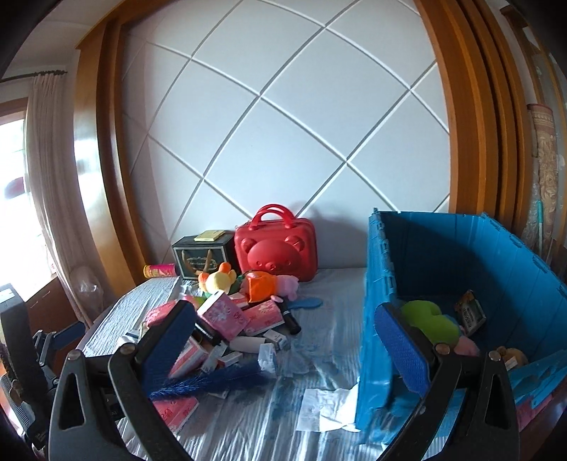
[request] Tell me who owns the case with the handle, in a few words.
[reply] Can't tell from the photo.
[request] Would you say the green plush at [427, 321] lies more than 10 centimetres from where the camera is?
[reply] yes
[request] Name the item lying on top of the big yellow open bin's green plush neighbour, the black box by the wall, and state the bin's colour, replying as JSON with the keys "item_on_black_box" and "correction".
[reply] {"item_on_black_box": "a flat gold-coloured item", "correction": "the big open bin is blue, not yellow"}
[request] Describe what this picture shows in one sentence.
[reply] Gripper fingers reach toward a silvery surface piled with pink packages, plush toys and other small items, with a red case and a black box behind them and a large open bin on the right.
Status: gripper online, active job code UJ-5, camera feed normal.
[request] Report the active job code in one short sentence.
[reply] The active job code is UJ-5.
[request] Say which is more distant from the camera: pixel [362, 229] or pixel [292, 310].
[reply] Pixel [362, 229] is further.
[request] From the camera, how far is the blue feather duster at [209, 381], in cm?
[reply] 39 centimetres or so.
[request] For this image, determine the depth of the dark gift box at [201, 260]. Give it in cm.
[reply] About 88 centimetres.
